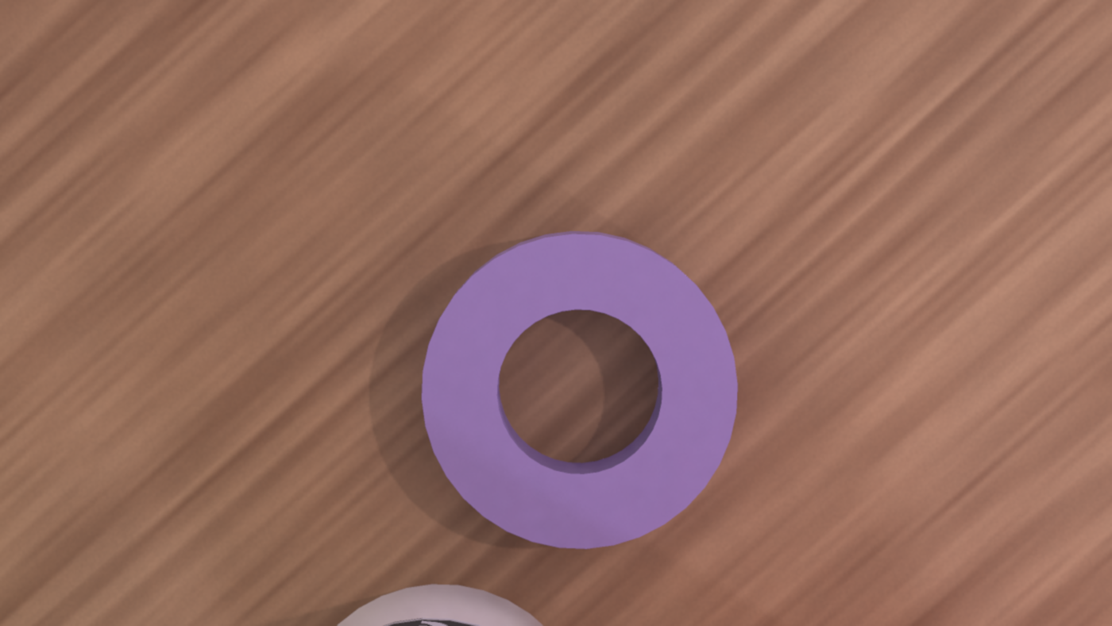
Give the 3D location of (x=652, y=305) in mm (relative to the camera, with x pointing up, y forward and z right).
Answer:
(1, 531, 19)

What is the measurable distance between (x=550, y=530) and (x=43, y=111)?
131 millimetres

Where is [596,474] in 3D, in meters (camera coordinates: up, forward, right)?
(-0.031, 0.533, 0.008)

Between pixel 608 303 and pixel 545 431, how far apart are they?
35 mm

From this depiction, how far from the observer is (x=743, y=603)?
0.553 meters

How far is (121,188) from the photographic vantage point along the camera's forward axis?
0.548 m

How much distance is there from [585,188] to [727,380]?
5.0cm

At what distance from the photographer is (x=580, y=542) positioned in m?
0.533

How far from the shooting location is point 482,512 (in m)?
0.533

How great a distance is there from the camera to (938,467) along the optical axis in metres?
0.552

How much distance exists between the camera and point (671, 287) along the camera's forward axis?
0.530 metres

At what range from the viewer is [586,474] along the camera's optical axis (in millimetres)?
533

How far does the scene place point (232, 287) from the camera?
0.549m

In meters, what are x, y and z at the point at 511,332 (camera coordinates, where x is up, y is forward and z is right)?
(-0.004, 0.531, -0.009)

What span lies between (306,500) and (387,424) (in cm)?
2.2

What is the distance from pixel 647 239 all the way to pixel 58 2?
0.126 metres

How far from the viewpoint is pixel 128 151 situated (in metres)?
0.548

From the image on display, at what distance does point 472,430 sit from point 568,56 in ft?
0.254
